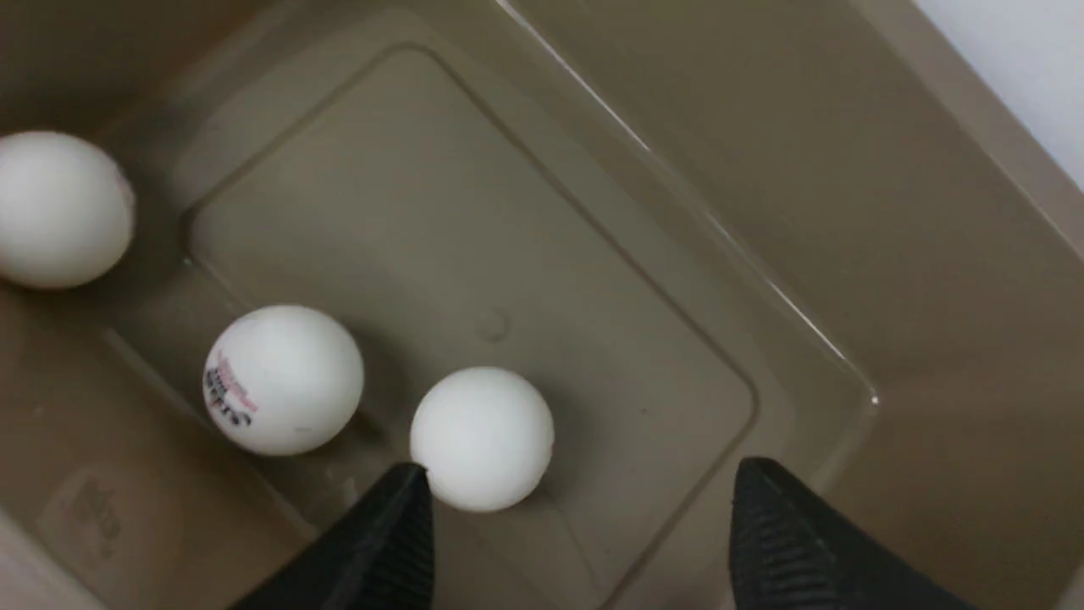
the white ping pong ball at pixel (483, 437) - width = 3.8 cm
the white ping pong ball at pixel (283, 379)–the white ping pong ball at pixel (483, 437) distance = 5.2 cm
